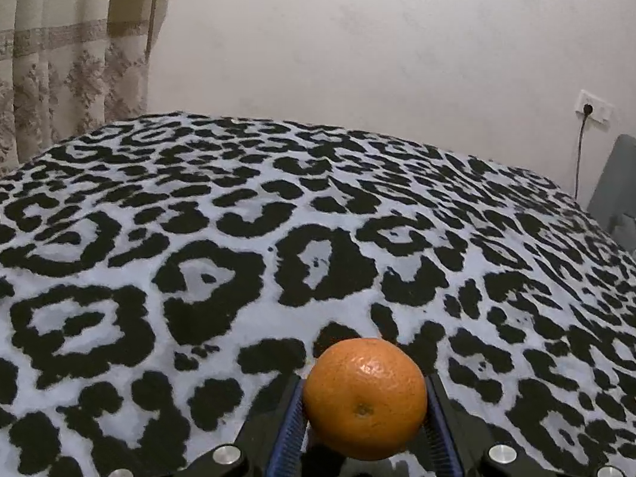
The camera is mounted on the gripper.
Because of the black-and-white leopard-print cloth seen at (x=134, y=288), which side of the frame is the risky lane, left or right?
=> Left.
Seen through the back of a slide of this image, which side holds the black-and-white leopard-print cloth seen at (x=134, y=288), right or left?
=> Right.
